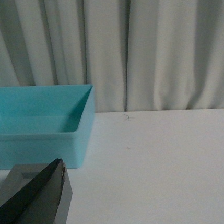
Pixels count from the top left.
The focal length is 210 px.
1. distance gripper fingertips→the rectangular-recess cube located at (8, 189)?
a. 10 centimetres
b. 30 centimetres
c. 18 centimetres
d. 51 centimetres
b.
